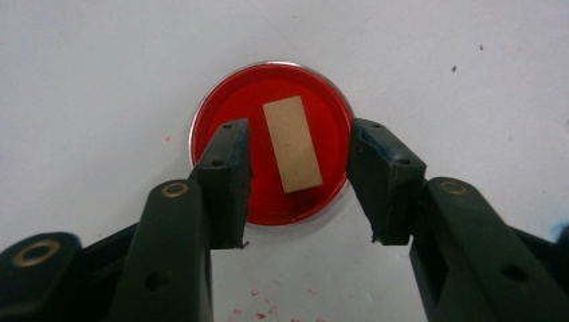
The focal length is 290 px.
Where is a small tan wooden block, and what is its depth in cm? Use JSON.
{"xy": [285, 117], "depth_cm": 10.2}
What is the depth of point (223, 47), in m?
0.16
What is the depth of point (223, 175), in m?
0.08
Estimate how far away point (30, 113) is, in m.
0.16
